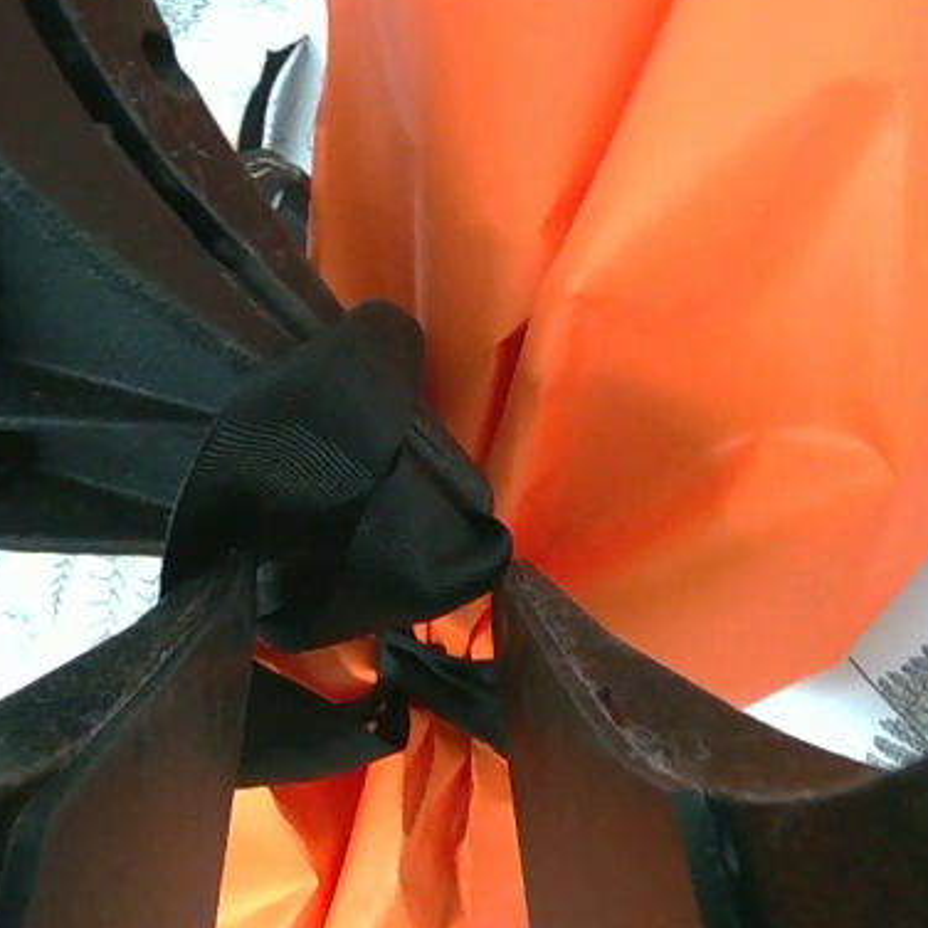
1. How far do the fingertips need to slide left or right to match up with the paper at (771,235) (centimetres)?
Right: 5.3 cm.
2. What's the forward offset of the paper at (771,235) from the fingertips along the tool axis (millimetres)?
About 22 mm.
